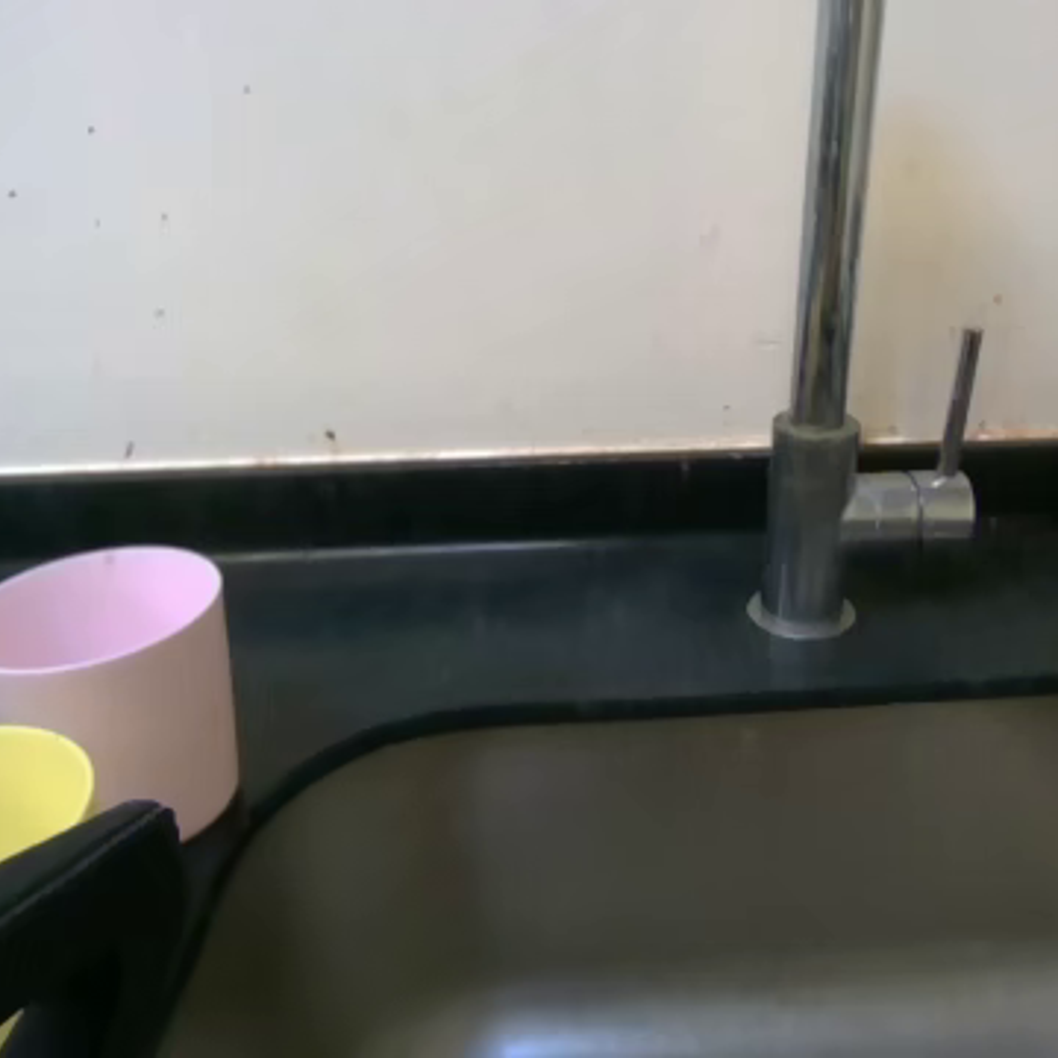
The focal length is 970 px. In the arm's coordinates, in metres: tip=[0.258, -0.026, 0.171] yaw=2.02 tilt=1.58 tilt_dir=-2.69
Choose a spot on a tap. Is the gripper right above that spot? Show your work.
Tap: pixel (827, 327)
Spot straight below the gripper: below the image
Offset right in the image ≈ 0.063 m
Offset up in the image ≈ 0.305 m
Image right, in the arm's axes = (cos(yaw), sin(yaw)) = (cos(2.02), sin(2.02)) = (-0.434, 0.901)
Image up, in the arm's axes = (-sin(yaw), cos(yaw)) = (-0.901, -0.434)
Move = offset right × image right + offset up × image up = 0.063 × (-0.434, 0.901) + 0.305 × (-0.901, -0.434) = (-0.302, -0.076) m
New position = tip + move = (0.258, -0.026) + (-0.302, -0.076) = (-0.044, -0.102) m
Length of the move = √((-0.302)² + (-0.076)²) = 0.311 m
Lined up (within 0.02 m)? 0.311 ≥ 0.02, so no
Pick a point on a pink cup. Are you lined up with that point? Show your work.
Pink cup: pixel (98, 677)
Spot straight below the gripper: below the image
Offset right in the image ≈ -0.164 m
Offset up in the image ≈ 0.149 m
Image right, in the arm's axes = (cos(yaw), sin(yaw)) = (cos(2.02), sin(2.02)) = (-0.434, 0.901)
Image up, in the arm's axes = (-sin(yaw), cos(yaw)) = (-0.901, -0.434)
Move = offset right × image right + offset up × image up = -0.164 × (-0.434, 0.901) + 0.149 × (-0.901, -0.434) = (-0.063, -0.212) m
New position = tip + move = (0.258, -0.026) + (-0.063, -0.212) = (0.195, -0.238) m
Length of the move = √((-0.063)² + (-0.212)²) = 0.221 m
Lined up (within 0.02 m)? 0.221 ≥ 0.02, so no
